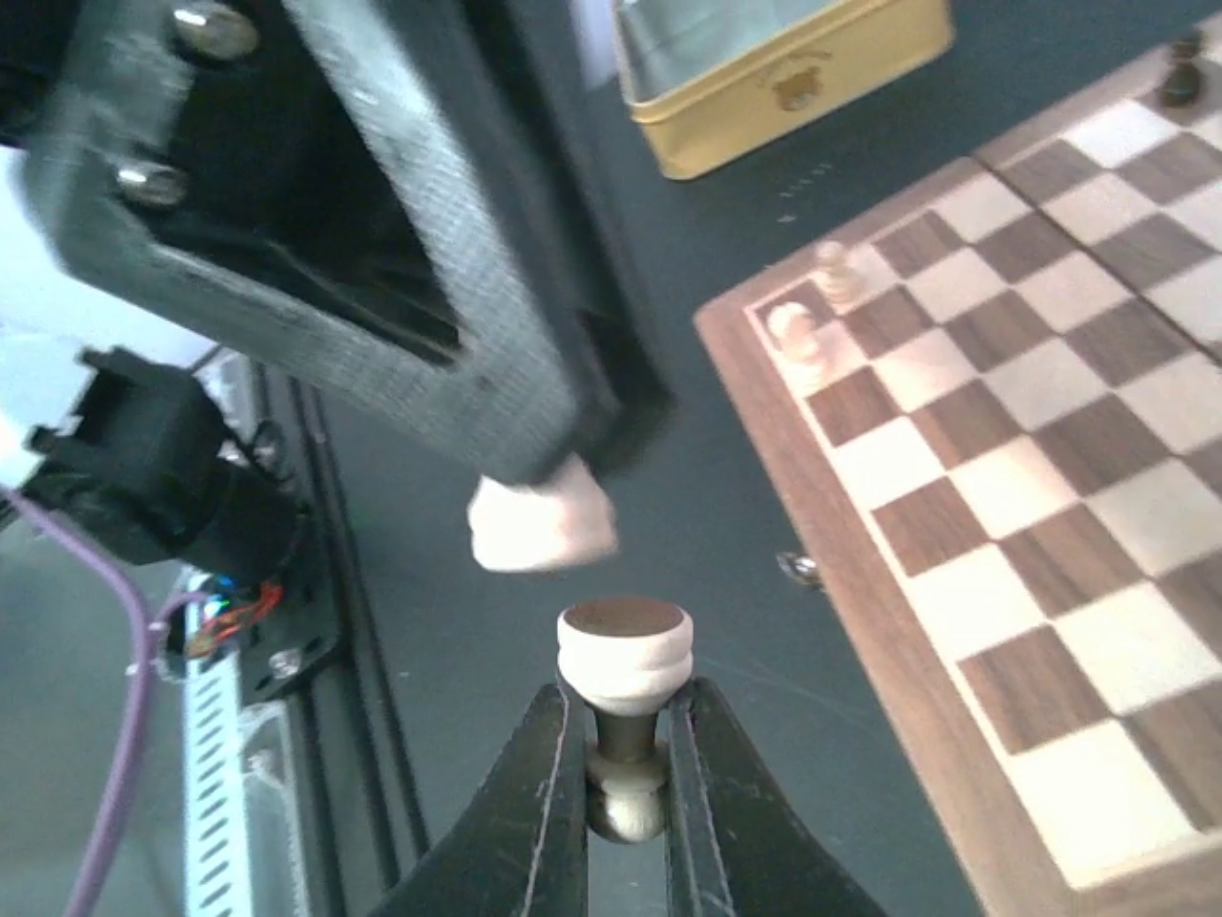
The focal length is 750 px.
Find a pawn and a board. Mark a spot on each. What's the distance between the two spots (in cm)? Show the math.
Pawn: pixel (625, 644), depth ≈ 8.4 cm
Board: pixel (995, 459), depth ≈ 25.7 cm
Offset across the image ≈ 13.5 cm
Depth offset = 25.7 - 8.4 = 17.3 cm
Straight-line distance = sqrt(offset across the image^2 + depth offset^2) = sqrt(13.5^2 + 17.3^2) = 21.9 cm
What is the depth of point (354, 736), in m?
0.363
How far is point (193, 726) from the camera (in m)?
0.421
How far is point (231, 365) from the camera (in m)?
0.644
